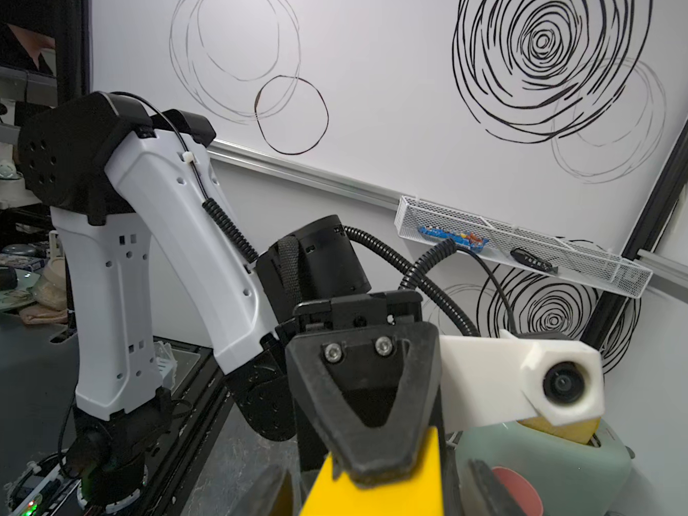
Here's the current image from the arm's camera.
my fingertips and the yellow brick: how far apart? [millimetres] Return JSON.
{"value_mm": 22}

